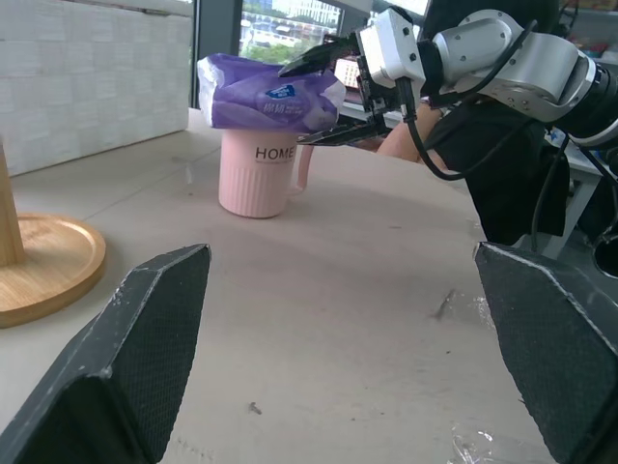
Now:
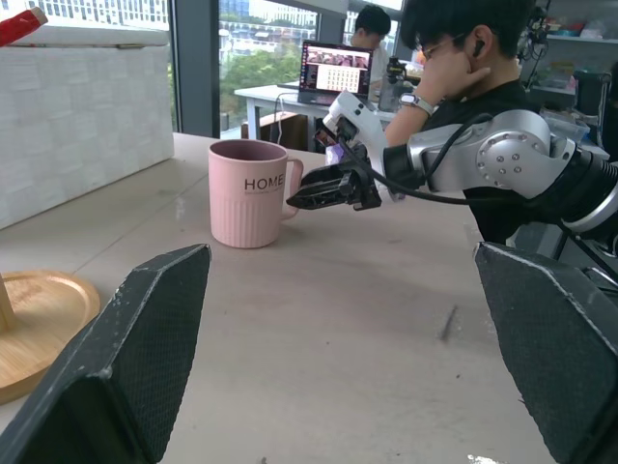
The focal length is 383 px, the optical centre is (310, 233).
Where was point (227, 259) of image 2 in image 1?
[233, 226]
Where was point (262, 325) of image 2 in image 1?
[261, 286]
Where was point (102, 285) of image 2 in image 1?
[110, 235]
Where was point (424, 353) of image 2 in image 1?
[416, 328]
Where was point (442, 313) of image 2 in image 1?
[438, 295]
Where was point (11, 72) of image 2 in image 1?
[38, 21]
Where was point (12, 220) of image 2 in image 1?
[25, 168]
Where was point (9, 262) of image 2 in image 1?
[20, 205]
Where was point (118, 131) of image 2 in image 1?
[136, 96]
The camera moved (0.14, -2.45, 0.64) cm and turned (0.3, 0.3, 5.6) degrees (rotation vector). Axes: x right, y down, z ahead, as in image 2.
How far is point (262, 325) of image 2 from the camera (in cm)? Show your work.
In image 1: (261, 286)
Lens distortion: small
Without the rotation = (261, 286) rotated by (-0.3, -0.3, -5.6) degrees = (264, 293)
Shift in y = 293 - 325 = -32 px
Pixels from centre = 293 - 233 = 60 px
Depth = (focal length * move down - pixels from centre * move ahead) / shift = (383 * (-2.45) - 60 * 0.64) / (-32) = (-938.35 - 38.4) / (-32) = -976.75 / (-32) = 30.5 cm
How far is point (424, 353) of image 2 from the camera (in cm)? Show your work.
In image 1: (416, 328)
Lens distortion: small
Without the rotation = (416, 328) rotated by (-0.3, -0.3, -5.6) degrees = (423, 319)
Shift in y = 319 - 353 = -34 px
Pixels from centre = 319 - 233 = 86 px
Depth = (focal length * move down - pixels from centre * move ahead) / shift = (383 * (-2.45) - 86 * 0.64) / (-34) = (-938.35 - 55.04) / (-34) = -993.39 / (-34) = 29.2 cm
